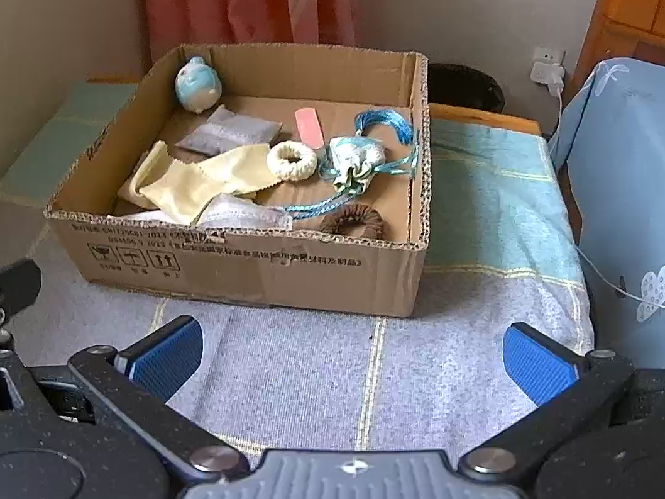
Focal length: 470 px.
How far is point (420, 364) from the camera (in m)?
0.298
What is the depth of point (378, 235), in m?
0.336
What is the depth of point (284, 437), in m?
0.259
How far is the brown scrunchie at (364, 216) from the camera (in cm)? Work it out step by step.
Real size: about 4.4 cm
Edges: (324, 215), (383, 223)
Size in the image = sqrt((383 - 324)^2 + (223 - 215)^2) = 60 px
Distance = focal length * real size / size in the image = 470 * 4.4 / 60 = 34.5 cm
